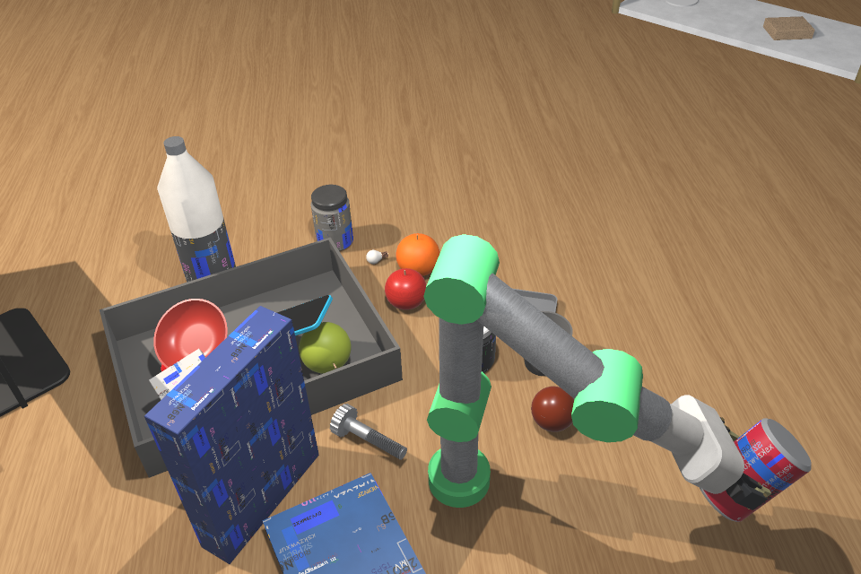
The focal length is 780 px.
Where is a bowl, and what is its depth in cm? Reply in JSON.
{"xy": [188, 330], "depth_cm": 124.4}
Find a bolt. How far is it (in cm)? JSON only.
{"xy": [363, 431], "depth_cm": 113.3}
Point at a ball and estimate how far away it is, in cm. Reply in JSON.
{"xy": [552, 409], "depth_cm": 112.2}
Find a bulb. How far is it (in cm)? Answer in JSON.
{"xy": [376, 256], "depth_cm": 143.4}
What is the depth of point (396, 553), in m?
1.007
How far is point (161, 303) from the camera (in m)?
1.309
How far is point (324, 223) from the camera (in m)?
1.426
